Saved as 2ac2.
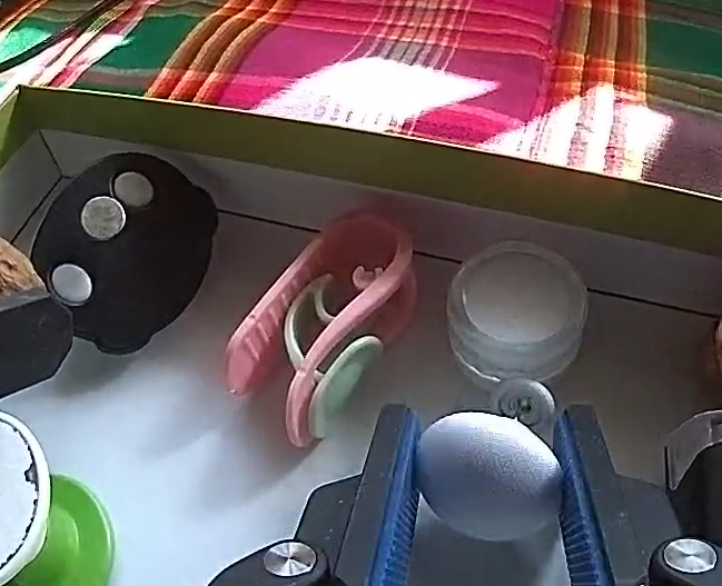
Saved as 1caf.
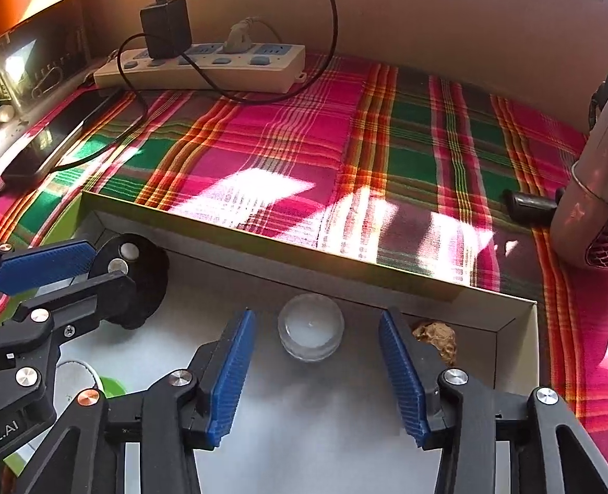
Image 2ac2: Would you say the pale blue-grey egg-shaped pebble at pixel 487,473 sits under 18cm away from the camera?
yep
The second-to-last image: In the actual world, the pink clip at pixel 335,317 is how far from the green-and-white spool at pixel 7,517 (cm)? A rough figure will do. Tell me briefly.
Around 7cm.
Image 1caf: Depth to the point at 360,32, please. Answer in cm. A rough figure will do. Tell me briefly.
It's about 31cm away.
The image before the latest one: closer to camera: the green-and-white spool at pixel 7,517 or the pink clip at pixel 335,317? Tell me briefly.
The green-and-white spool.
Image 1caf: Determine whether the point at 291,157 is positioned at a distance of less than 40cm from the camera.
yep
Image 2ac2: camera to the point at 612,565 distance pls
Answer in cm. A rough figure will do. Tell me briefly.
The camera is 7cm from the point at 612,565.
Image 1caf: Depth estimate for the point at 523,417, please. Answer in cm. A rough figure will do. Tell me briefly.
Around 6cm.
